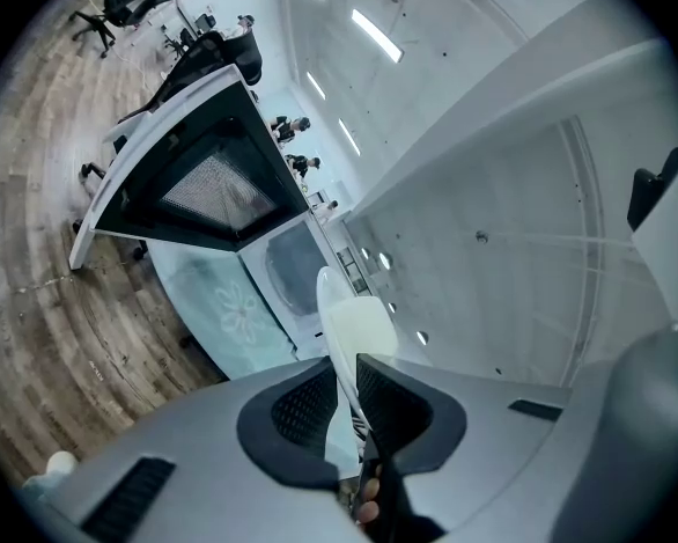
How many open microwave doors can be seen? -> There is one open microwave door.
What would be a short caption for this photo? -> Gripper holding a white dish by an open microwave
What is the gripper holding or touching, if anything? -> It is holding a thin white object that looks like a plate seen nearly edge-on.
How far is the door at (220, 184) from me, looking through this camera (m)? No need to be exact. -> 0.21 metres
